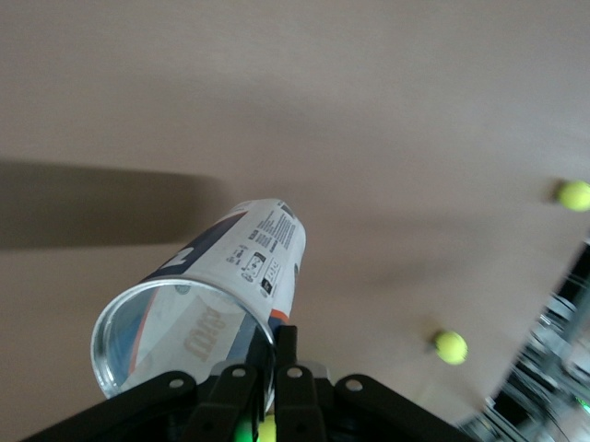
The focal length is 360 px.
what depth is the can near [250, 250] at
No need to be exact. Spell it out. Eighteen centimetres
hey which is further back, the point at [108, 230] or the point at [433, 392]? The point at [433, 392]
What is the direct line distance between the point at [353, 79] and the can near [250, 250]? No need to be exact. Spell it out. Thirty centimetres
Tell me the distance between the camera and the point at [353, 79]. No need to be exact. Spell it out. Forty-one centimetres
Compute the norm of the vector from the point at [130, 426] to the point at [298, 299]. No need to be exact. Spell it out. Forty-three centimetres
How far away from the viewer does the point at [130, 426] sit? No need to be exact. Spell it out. Ten centimetres
